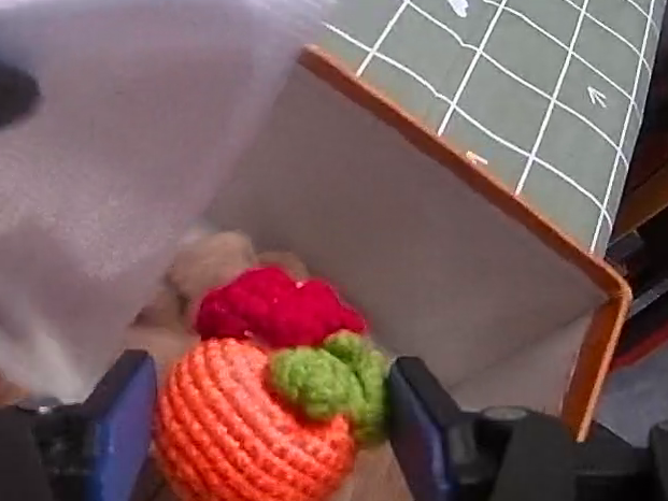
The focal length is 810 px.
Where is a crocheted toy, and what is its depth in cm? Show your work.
Location: (272, 408)
Opposite edges: (198, 343), (346, 475)
Span in the image = sqrt((346 - 198)^2 + (475 - 343)^2) = 198 px
Physical span ≈ 3.6 cm
Distance from the camera = focal length * physical span / span in the image = 810 * 3.6 / 198 = 14.7 cm
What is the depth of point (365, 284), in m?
0.296
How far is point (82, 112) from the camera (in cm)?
16.0
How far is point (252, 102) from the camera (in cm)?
17.3
